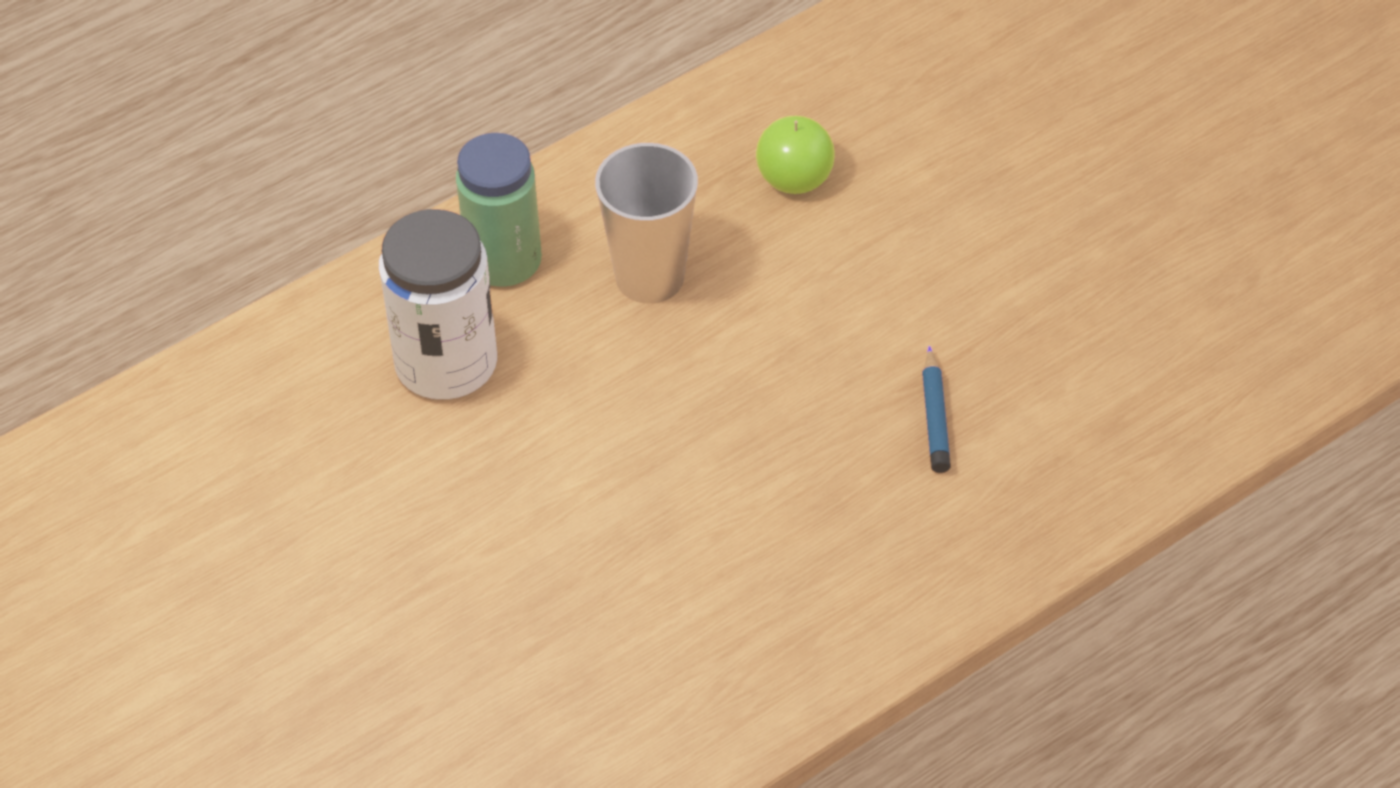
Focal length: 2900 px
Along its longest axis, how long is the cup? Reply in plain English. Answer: I'd put the cup at 0.12 metres.
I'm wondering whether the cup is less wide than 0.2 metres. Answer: Yes.
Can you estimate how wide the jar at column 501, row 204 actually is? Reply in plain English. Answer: Around 0.06 metres across.
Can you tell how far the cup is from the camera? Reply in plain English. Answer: It's 2.17 metres away.
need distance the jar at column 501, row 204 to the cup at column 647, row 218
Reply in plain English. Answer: Approximately 0.11 metres.
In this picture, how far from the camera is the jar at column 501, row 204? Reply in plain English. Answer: The depth is 2.20 metres.
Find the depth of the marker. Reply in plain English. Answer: 2.19 metres, roughly.
